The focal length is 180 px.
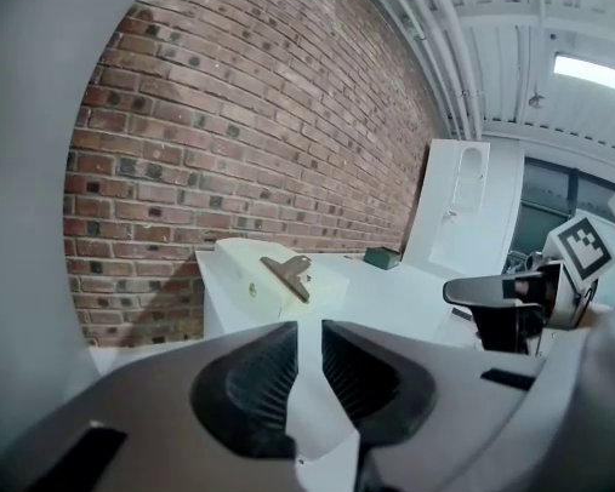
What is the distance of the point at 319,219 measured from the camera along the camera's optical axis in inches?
34.87

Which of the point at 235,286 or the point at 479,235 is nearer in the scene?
the point at 235,286

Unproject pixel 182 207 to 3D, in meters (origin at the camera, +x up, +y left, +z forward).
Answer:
(0.113, 0.382, 0.491)

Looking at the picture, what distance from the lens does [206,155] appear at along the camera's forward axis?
48.2 cm

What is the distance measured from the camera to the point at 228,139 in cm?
50.5

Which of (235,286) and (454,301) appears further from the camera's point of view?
(235,286)

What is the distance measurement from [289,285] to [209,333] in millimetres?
334

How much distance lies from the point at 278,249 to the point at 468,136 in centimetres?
307.0

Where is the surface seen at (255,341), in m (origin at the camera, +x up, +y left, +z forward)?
(-0.048, 0.026, 0.085)

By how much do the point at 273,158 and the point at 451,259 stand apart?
8.301 feet

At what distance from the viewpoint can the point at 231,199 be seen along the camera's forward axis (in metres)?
0.582

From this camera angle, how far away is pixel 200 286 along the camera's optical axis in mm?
608

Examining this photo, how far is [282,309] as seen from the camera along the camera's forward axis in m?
0.320

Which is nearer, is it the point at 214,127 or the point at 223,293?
the point at 223,293

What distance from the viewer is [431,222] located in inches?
58.73

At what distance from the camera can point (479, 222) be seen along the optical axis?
1765mm

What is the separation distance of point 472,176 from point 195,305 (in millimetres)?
2112

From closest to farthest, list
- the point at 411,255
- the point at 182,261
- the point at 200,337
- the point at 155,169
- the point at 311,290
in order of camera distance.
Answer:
the point at 311,290 < the point at 155,169 < the point at 182,261 < the point at 200,337 < the point at 411,255

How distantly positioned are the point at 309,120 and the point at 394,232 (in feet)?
4.023

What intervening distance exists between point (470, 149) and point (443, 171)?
1.096ft

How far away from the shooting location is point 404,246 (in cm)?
182.2

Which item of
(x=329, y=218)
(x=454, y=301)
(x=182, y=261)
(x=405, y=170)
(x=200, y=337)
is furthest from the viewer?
(x=405, y=170)

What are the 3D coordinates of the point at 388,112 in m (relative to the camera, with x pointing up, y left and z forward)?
(0.876, -0.537, 0.971)
